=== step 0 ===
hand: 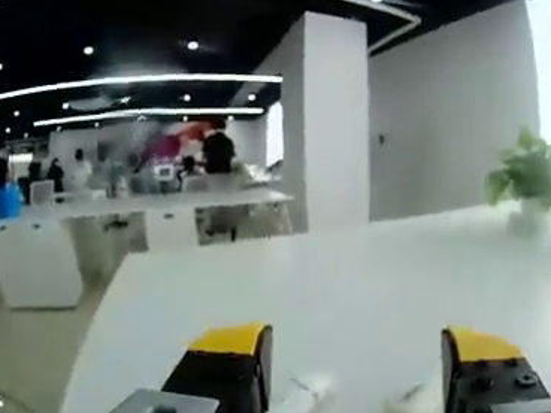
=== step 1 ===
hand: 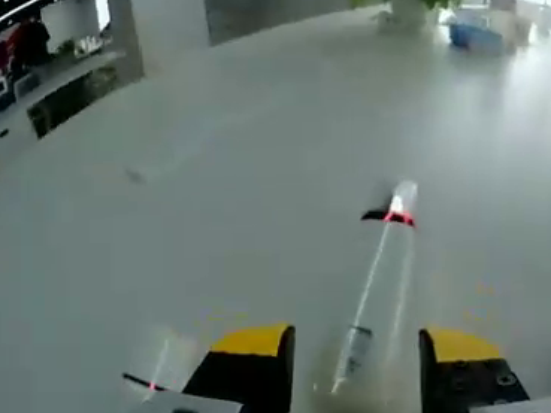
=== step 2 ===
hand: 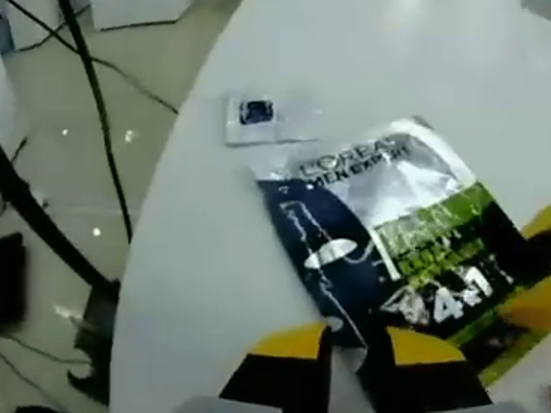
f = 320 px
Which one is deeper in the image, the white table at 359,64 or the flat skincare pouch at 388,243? white table
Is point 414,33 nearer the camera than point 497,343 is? No
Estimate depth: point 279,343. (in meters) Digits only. 0.10
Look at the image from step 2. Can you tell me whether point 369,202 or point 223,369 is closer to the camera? point 223,369
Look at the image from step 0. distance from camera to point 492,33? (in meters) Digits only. 1.77
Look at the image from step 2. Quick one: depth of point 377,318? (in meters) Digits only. 0.12
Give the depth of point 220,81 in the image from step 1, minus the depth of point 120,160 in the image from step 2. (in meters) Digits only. -0.65
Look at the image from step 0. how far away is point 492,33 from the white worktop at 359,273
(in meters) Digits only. 2.35
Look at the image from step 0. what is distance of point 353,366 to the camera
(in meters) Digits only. 0.38
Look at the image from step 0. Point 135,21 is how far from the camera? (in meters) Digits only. 2.89
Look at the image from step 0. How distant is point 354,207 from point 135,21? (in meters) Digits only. 3.17
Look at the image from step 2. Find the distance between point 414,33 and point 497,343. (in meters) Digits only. 0.37
